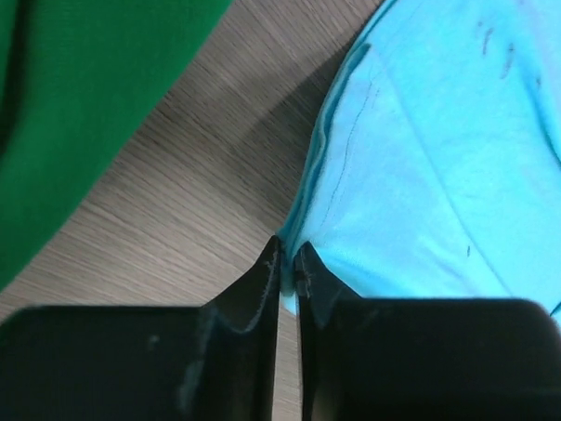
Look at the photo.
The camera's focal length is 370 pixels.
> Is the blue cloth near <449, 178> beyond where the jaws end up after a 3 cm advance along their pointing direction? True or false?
True.
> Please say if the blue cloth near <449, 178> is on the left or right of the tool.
right
